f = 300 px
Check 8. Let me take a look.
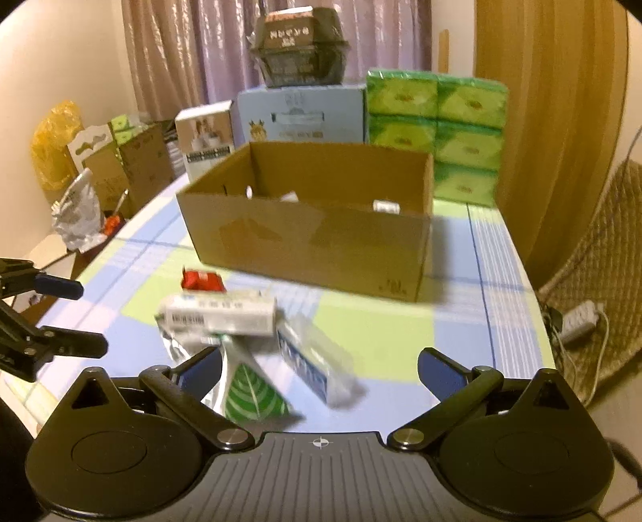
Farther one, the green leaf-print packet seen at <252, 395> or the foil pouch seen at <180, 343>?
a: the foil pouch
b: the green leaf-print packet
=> a
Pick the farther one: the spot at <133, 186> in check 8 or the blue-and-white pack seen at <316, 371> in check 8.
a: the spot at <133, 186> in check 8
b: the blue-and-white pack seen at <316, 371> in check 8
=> a
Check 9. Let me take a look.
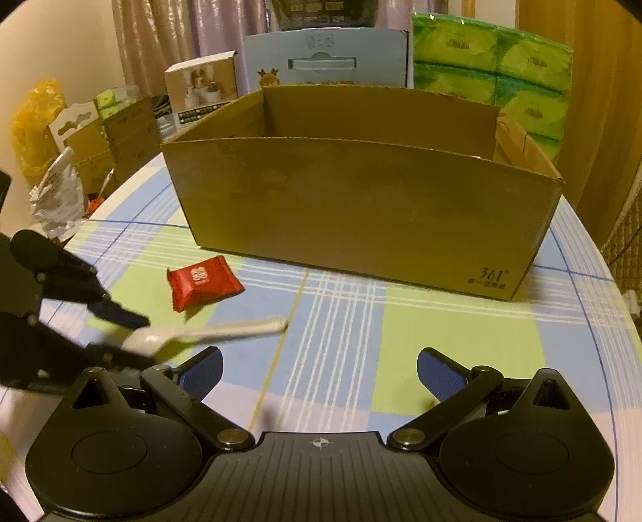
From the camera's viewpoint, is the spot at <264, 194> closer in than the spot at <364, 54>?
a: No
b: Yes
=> b
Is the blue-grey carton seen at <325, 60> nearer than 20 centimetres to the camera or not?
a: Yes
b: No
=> b
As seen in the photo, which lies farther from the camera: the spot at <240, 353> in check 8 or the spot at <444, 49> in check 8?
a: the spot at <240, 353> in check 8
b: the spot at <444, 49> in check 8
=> b
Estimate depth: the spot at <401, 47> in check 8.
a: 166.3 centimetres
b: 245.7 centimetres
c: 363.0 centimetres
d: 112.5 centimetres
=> d
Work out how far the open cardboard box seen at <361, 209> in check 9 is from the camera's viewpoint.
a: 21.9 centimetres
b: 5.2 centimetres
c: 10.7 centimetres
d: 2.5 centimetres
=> a
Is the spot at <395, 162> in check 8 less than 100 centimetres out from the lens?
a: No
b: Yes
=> b
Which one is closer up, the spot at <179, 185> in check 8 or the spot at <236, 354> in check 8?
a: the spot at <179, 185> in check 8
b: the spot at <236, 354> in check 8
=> b
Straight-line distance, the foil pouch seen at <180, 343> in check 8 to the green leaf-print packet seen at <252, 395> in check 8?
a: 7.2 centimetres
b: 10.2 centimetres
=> b
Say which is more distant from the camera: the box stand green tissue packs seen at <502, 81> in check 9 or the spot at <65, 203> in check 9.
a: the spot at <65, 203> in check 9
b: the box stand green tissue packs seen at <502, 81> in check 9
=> a
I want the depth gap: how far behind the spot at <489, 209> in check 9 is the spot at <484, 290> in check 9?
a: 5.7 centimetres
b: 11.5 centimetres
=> a
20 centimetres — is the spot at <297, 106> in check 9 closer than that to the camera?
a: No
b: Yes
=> a
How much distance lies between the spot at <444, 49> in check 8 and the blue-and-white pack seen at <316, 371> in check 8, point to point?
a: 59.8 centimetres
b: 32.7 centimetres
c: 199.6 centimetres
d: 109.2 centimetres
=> d
